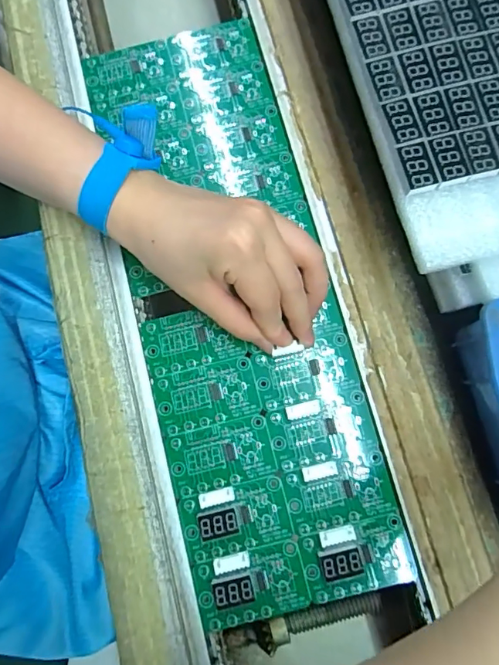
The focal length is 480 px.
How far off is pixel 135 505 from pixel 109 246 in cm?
16.2

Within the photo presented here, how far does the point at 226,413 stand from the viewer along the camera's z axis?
0.978 ft

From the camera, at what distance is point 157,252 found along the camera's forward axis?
263 mm

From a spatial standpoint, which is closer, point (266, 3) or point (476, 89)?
point (476, 89)

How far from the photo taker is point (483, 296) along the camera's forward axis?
245mm

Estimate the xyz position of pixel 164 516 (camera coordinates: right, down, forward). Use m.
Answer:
(-0.050, 0.108, 0.282)

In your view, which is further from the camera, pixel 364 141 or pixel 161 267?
pixel 364 141

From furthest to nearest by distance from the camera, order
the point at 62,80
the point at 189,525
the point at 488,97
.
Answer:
the point at 62,80
the point at 189,525
the point at 488,97

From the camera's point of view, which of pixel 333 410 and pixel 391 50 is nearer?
pixel 391 50

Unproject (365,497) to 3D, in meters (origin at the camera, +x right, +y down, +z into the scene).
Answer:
(0.069, 0.098, 0.289)

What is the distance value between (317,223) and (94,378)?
0.17m

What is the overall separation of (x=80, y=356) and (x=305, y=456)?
0.15 m

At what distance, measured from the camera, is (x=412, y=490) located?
0.28 m

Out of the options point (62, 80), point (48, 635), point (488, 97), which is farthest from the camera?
point (48, 635)

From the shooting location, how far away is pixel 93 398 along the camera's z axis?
0.29 metres

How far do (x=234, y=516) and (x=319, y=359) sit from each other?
107 mm

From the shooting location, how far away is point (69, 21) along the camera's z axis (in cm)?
33.7

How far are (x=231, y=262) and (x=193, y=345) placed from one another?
79 mm

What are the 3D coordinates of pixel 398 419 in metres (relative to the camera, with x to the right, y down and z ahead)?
(0.088, 0.051, 0.286)

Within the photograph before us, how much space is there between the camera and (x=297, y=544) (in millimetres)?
285

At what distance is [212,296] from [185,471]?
109 mm

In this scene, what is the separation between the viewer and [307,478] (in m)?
0.29

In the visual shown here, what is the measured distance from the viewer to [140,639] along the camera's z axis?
26.8 centimetres
